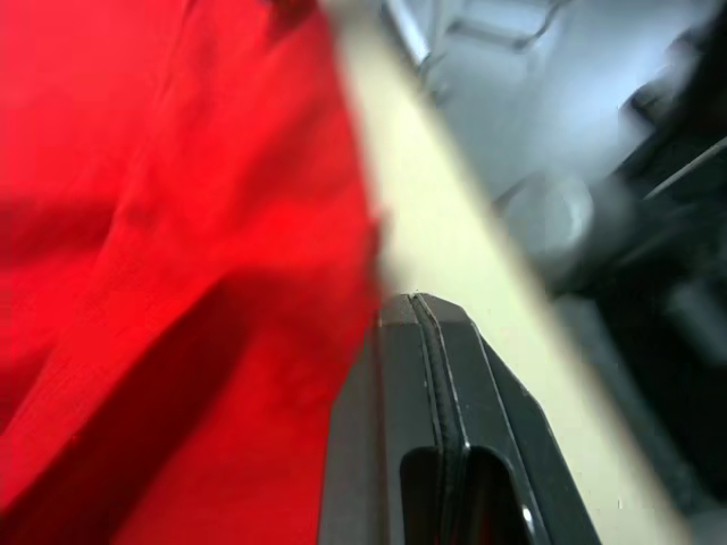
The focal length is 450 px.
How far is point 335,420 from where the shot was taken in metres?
0.06

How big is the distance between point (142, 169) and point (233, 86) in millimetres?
56

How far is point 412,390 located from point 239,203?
3.92 inches

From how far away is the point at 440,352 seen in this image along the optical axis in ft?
0.23

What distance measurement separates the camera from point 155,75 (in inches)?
7.49

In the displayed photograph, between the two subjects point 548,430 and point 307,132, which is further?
point 307,132

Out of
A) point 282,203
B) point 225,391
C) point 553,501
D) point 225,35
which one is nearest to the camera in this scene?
point 553,501

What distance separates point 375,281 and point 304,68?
107mm

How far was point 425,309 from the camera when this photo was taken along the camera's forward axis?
0.08 m

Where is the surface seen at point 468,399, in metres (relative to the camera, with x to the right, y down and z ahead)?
(0.015, 0.018, 0.063)

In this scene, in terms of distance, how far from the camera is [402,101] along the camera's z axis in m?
0.19

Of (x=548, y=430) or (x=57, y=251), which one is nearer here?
(x=548, y=430)

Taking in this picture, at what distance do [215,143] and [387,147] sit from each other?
64 millimetres

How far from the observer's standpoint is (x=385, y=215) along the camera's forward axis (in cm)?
15.4

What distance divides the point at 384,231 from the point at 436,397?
92 mm

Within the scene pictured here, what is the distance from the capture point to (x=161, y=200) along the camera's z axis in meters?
0.14

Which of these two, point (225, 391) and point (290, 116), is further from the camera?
point (290, 116)

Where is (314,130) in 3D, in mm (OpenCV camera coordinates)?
(-19, -54, 169)

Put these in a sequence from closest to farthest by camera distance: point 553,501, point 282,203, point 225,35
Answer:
point 553,501, point 282,203, point 225,35

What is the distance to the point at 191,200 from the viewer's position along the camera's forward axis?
0.14 m

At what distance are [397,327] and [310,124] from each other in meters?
0.12

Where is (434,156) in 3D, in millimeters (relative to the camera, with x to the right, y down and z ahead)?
(28, -47, 180)

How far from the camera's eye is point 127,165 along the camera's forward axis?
15.4cm
